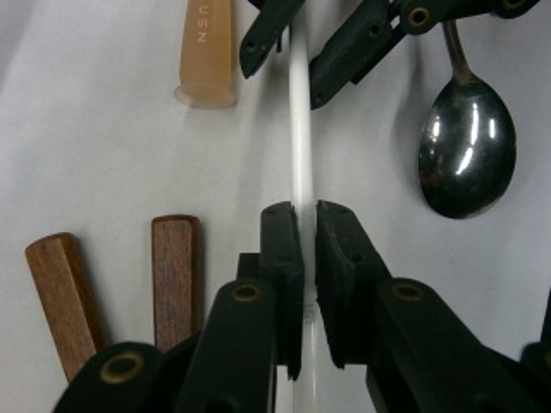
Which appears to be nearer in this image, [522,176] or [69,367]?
[69,367]

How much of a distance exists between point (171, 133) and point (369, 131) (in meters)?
0.076

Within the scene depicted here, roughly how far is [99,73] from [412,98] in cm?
12.2

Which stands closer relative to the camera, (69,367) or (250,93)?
(69,367)

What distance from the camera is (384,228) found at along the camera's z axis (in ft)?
0.463

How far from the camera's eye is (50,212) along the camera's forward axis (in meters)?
0.137

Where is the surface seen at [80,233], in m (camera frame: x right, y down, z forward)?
(-0.072, 0.010, 0.136)

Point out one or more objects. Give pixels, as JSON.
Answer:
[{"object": "thin white stick", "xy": [300, 129]}]

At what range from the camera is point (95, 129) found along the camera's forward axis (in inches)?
5.52

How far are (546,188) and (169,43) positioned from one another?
158mm

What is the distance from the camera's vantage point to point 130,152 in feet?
0.459

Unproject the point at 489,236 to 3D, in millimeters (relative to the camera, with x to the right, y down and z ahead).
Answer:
(82, 12, 143)

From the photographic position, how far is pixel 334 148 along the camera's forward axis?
0.143m

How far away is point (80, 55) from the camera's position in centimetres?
14.3

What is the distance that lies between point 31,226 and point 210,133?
0.074 m

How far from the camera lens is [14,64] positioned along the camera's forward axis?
14.1 cm

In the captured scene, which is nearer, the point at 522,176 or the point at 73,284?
the point at 73,284

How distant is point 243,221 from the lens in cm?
13.9
